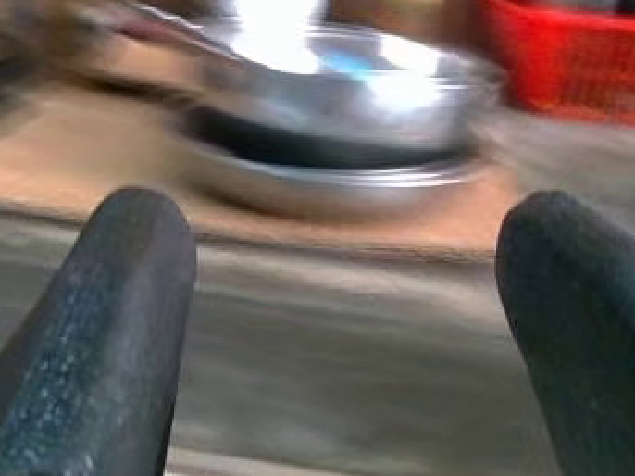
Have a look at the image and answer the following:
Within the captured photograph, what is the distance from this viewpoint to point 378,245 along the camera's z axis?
0.319 meters

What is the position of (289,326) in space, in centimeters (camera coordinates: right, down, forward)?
(-1.1, 3.5, 30.5)

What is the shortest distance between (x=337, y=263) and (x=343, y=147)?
2.04 inches

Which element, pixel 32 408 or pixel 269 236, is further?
pixel 269 236

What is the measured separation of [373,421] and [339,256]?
0.068 metres

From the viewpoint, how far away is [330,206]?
0.329m

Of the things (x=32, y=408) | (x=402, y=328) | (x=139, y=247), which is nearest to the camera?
(x=32, y=408)

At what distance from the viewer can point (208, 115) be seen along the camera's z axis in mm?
351

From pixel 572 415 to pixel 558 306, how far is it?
1.2cm

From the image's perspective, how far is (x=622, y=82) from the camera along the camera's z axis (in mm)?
589

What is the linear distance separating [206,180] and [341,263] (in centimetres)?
8.0

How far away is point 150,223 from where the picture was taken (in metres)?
0.089

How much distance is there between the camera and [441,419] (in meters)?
0.316

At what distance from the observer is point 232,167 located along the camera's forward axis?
0.330 meters

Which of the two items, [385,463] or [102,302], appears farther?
[385,463]

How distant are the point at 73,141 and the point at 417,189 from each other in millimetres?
185

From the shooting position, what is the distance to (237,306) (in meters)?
0.303

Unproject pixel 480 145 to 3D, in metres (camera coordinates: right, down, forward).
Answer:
(0.077, -0.045, 0.363)

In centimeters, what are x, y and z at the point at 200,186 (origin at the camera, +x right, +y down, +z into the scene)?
(-5.5, -2.5, 35.2)

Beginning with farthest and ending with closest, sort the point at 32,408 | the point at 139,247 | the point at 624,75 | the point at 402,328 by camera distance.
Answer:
the point at 624,75
the point at 402,328
the point at 139,247
the point at 32,408

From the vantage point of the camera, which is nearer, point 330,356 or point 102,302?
point 102,302

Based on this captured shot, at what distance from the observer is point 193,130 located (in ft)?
1.149
